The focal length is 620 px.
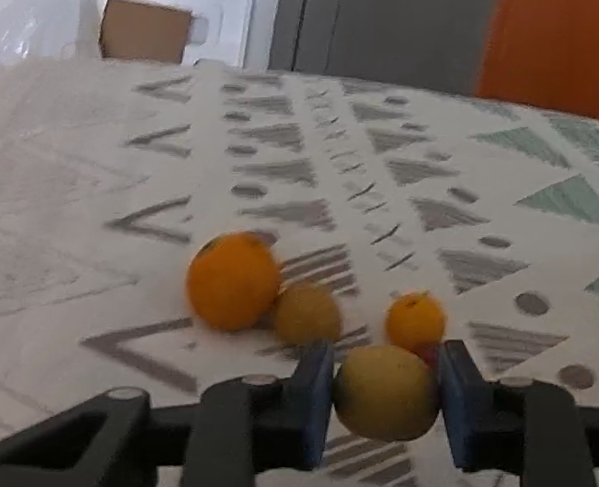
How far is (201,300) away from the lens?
230mm

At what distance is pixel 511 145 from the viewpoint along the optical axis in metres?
0.43

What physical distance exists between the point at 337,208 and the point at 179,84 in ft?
0.61

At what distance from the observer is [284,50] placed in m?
1.65

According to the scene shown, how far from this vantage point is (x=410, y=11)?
5.250ft

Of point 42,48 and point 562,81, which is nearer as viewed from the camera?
point 562,81

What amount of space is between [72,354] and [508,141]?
34.4 centimetres

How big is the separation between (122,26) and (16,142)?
1.34 meters

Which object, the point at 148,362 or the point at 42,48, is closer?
the point at 148,362

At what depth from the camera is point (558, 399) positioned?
3.69 inches

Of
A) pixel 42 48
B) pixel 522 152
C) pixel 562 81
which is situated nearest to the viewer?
pixel 522 152

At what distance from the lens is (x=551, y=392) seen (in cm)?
9.7

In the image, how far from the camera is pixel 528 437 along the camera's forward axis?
0.271ft

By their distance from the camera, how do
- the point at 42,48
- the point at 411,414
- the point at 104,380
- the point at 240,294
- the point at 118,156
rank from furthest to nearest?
the point at 42,48 > the point at 118,156 > the point at 240,294 > the point at 104,380 > the point at 411,414

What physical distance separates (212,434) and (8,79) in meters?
0.41

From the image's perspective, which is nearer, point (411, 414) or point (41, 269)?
point (411, 414)

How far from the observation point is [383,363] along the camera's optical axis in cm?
13.2

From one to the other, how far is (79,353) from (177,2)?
1.51 metres

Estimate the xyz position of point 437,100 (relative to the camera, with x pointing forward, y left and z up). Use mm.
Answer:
(480, -111, 117)

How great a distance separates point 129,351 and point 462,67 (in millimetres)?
1666

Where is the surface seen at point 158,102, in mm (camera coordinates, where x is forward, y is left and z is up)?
(405, 98, 94)

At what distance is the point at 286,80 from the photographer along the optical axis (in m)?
0.47

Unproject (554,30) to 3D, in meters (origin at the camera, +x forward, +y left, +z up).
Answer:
(0.685, -0.313, 0.266)
